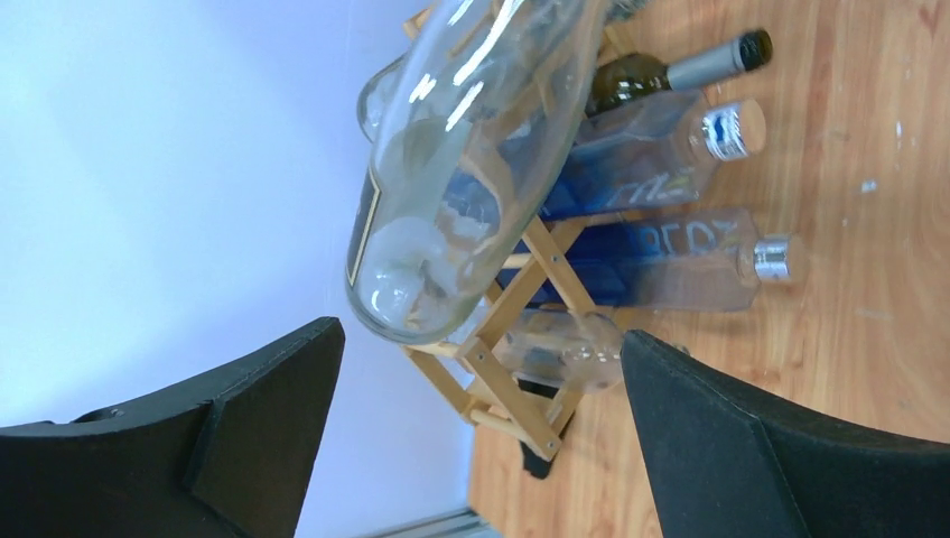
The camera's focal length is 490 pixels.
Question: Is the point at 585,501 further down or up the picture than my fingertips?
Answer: Down.

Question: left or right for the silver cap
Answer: Right.

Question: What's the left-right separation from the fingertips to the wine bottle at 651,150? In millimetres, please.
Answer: Right: 106 mm.

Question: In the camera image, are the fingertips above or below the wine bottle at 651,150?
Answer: Below.

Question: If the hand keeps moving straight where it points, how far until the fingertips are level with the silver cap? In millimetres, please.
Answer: 134 mm.

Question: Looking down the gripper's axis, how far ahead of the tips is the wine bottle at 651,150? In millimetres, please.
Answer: 183 mm.

